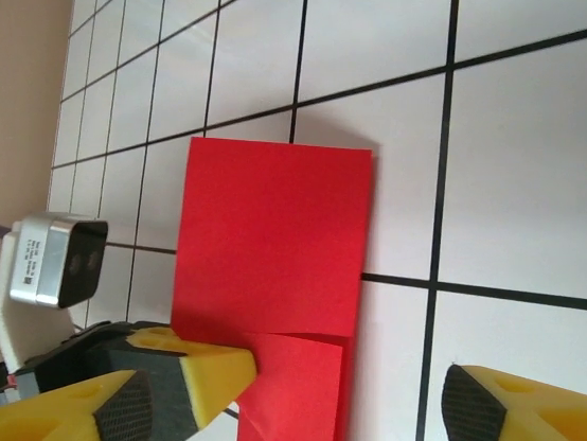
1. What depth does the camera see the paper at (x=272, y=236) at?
21.3 centimeters
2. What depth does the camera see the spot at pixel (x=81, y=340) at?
20.2 centimeters
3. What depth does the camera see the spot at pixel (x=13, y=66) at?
62.0 centimeters
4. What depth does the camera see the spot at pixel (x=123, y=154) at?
44.0 centimeters
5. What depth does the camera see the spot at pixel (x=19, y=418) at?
6.9 centimeters
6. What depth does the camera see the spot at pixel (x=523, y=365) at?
15.8 centimeters
